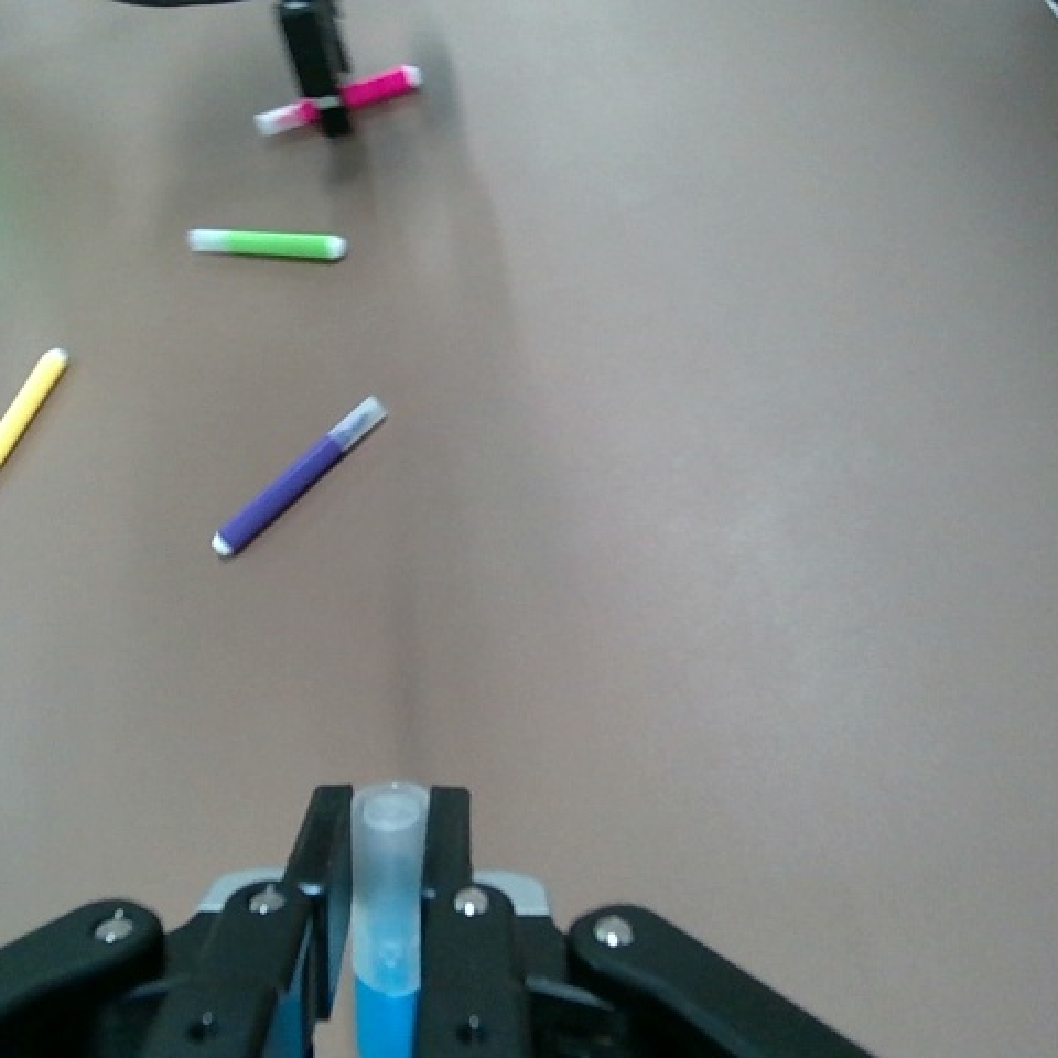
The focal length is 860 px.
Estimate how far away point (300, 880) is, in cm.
12.6
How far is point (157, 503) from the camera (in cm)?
56.0
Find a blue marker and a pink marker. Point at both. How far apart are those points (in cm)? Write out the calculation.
Blue marker: pixel (366, 417), depth ≈ 52.6 cm
Pink marker: pixel (395, 82), depth ≈ 64.3 cm
Offset in the image plane ≈ 27.1 cm
Depth offset = 64.3 - 52.6 = 11.7 cm
Distance = √(offset in the image plane² + depth offset²) = √(27.1² + 11.7²) = 29.5 cm
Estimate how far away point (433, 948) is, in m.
0.107
